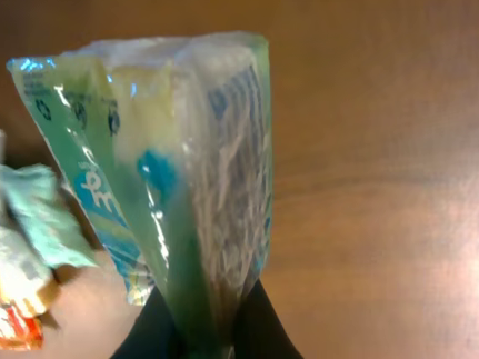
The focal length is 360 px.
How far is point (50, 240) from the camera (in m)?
0.35
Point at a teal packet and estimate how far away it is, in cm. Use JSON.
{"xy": [46, 219], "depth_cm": 34.6}
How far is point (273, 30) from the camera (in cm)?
26.1
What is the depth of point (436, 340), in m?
0.30
